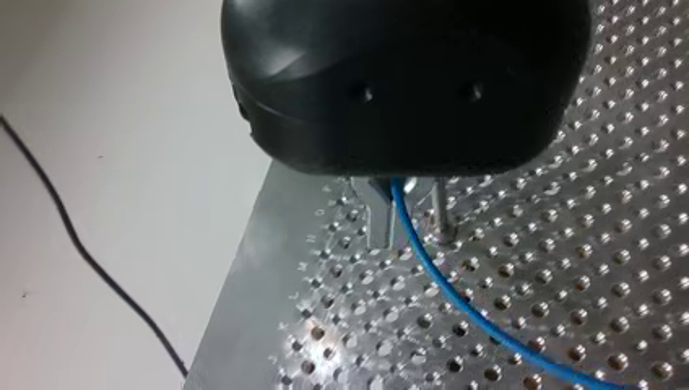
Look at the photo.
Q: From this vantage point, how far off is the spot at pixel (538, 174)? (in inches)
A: Close to 12.4 in.
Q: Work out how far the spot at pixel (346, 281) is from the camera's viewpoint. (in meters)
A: Somewhere near 0.306 m.
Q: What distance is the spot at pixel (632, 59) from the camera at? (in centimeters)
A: Close to 34.3 cm.
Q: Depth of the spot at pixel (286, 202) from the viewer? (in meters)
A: 0.343 m or so.
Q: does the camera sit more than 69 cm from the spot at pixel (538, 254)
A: Nope.
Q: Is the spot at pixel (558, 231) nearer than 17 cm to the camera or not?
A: Nope.
